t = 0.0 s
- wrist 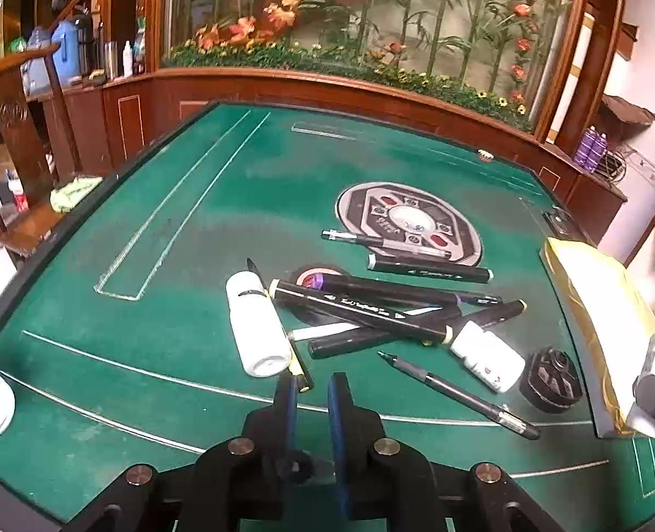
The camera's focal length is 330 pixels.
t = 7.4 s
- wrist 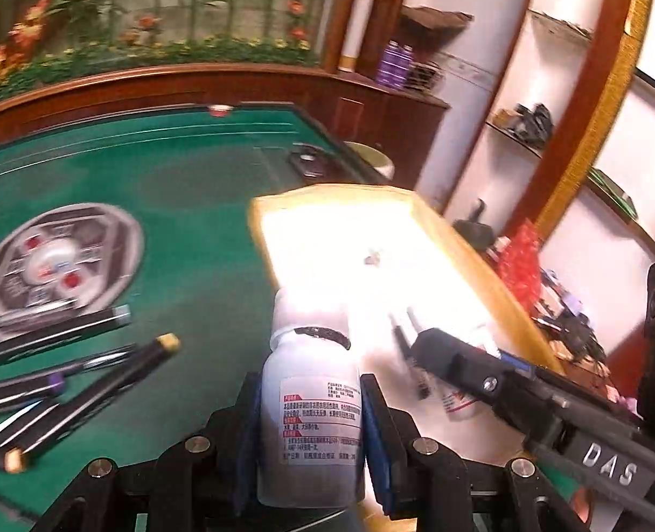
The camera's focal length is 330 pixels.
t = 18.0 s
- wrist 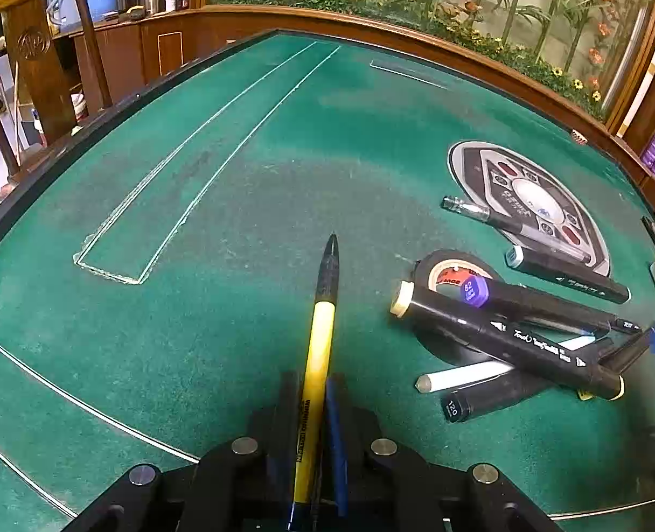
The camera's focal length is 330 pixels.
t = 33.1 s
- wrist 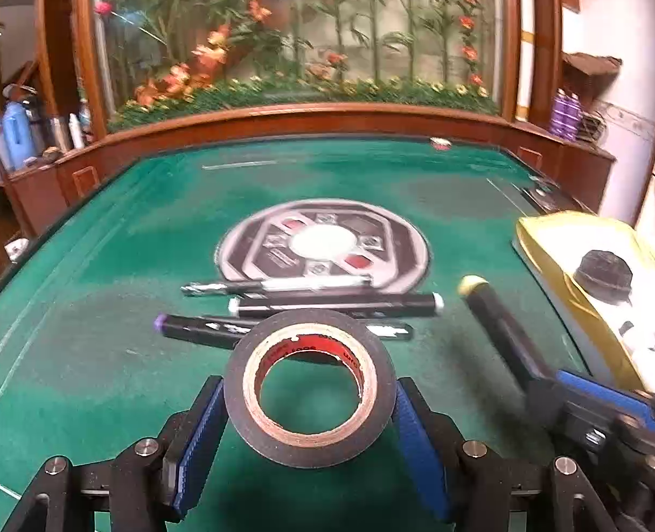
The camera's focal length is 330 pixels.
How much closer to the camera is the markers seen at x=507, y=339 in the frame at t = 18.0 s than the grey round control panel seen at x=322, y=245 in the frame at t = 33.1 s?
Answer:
18.2 centimetres
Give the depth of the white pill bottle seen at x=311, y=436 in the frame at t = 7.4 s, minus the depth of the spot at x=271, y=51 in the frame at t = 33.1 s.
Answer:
-102.7 centimetres
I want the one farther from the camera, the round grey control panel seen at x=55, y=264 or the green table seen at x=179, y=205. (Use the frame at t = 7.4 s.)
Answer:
The green table
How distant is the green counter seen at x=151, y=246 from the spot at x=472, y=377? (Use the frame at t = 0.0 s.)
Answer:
32.3 centimetres
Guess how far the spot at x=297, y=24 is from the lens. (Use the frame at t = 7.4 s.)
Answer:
113.0 centimetres
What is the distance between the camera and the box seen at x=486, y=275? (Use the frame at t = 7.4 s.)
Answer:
28.3 centimetres
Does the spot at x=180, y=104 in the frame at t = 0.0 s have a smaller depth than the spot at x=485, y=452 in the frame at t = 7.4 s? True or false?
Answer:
False
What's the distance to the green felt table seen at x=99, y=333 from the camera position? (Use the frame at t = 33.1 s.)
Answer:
20.9 centimetres
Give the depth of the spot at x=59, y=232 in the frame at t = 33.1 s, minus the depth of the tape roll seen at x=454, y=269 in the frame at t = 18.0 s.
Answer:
20.3 centimetres
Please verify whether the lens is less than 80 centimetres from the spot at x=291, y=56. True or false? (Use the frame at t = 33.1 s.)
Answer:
False
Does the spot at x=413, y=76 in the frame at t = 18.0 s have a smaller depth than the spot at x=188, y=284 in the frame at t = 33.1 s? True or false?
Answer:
False
